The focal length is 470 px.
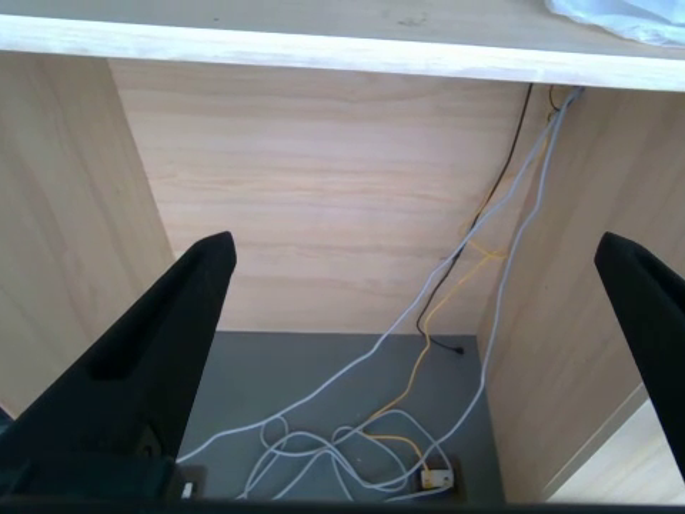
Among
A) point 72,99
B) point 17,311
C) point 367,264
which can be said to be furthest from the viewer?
point 367,264

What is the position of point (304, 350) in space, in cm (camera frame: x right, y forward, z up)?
(-9.3, 121.5, -23.9)

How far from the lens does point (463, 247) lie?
1019 mm

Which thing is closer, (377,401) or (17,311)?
(17,311)

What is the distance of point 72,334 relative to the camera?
739 millimetres

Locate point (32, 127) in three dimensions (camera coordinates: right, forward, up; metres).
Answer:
(-0.380, 0.629, 0.159)

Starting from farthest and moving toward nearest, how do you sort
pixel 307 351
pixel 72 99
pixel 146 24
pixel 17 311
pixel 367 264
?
pixel 307 351 > pixel 367 264 > pixel 72 99 > pixel 17 311 > pixel 146 24

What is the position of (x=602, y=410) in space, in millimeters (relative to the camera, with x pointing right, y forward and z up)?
(364, 633, -215)

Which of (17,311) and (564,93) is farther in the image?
(564,93)

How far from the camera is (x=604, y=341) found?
636 millimetres

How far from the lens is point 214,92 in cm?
81.4

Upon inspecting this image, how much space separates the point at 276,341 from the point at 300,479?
13.42 inches

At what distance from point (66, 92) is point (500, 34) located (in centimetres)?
63.5

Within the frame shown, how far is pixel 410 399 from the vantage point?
1.127 m

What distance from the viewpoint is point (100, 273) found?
31.38 inches

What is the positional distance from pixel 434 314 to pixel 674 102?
756 mm

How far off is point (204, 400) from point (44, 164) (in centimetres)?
67.5

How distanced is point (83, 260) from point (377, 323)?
69.0cm

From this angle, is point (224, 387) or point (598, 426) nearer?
point (598, 426)

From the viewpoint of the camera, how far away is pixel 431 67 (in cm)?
26.6

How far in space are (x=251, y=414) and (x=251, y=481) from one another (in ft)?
0.478

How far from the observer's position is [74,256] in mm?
730

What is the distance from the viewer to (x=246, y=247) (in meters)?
1.065
